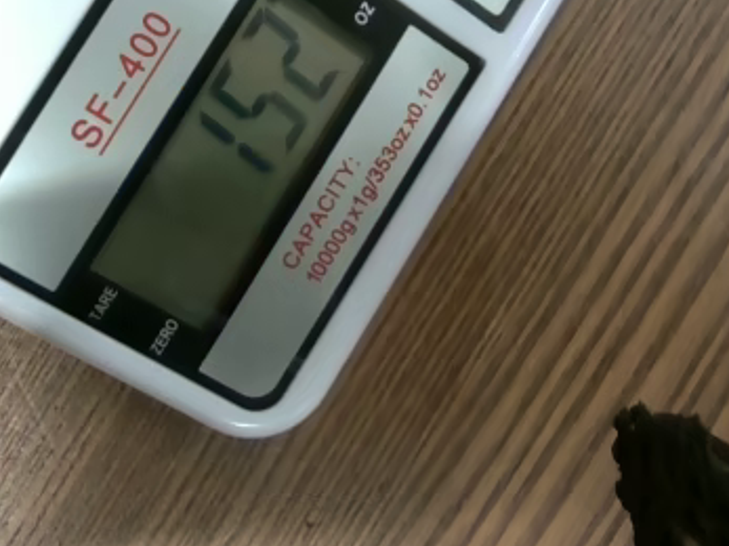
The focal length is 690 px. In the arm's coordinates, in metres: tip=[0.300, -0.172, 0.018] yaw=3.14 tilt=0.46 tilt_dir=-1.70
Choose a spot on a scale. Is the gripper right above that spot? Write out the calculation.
Scale: pixel (131, 95)
Where the gripper would land: (310, 411)
Offset right in the image: about -0.027 m
Offset up in the image: about 0.049 m
Image right, in the arm's axes = (cos(yaw), sin(yaw)) = (cos(3.14), sin(3.14)) = (-1.000, 0.002)
Image up, in the arm's axes = (-sin(yaw), cos(yaw)) = (-0.002, -1.000)
Move = offset right * image right + offset up * image up = -0.027 * (-1.000, 0.002) + 0.049 * (-0.002, -1.000) = (0.027, -0.049) m
Target = tip + move = (0.300, -0.172) + (0.027, -0.049) = (0.327, -0.221) m
Length of the move = sqrt(0.027^2 + (-0.049)^2) = 0.056 m
Lined up (within 0.02 m)? 0.056 >= 0.02, so no
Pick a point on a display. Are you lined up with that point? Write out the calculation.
Display: pixel (185, 240)
Where the gripper would land: (310, 411)
Offset right in the image: about -0.019 m
Offset up in the image: about 0.028 m
Image right, in the arm's axes = (cos(yaw), sin(yaw)) = (cos(3.14), sin(3.14)) = (-1.000, 0.002)
Image up, in the arm's axes = (-sin(yaw), cos(yaw)) = (-0.002, -1.000)
Move = offset right * image right + offset up * image up = -0.019 * (-1.000, 0.002) + 0.028 * (-0.002, -1.000) = (0.019, -0.028) m
Target = tip + move = (0.300, -0.172) + (0.019, -0.028) = (0.319, -0.200) m
Length of the move = sqrt(0.019^2 + (-0.028)^2) = 0.034 m
Lined up (within 0.02 m)? 0.034 >= 0.02, so no
